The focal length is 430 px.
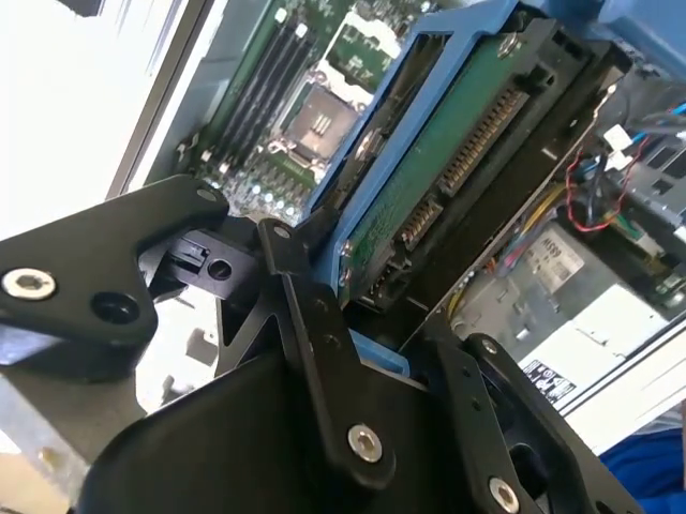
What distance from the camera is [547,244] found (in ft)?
1.359

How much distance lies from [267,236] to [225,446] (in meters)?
0.059

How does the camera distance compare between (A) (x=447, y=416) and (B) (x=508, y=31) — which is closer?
(A) (x=447, y=416)

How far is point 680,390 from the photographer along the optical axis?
1.145 ft

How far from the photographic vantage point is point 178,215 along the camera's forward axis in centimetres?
9.6

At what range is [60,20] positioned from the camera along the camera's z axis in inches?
16.11

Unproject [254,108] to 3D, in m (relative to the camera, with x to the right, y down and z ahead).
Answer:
(-0.085, -0.143, 0.414)

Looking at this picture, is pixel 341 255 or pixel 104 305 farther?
pixel 341 255

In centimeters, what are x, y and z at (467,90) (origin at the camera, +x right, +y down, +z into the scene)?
(3.3, -4.2, 10.9)

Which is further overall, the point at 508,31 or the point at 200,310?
the point at 200,310

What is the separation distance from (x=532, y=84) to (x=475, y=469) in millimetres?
82

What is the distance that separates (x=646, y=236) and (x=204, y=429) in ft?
1.359

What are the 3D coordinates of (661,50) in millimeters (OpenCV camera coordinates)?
(62, -39, 81)

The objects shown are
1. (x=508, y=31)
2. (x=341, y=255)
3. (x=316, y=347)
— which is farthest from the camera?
(x=341, y=255)

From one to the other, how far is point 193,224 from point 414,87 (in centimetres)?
9.4

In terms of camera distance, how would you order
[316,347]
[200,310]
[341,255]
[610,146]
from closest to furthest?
[316,347] → [341,255] → [610,146] → [200,310]

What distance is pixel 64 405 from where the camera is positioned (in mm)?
61

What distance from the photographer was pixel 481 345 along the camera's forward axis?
4.62 inches

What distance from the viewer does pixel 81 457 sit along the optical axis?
0.056 metres

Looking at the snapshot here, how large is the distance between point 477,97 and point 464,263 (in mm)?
41

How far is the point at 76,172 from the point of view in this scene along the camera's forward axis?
485 millimetres

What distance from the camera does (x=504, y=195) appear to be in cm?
10.3

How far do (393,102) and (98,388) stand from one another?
0.135 metres
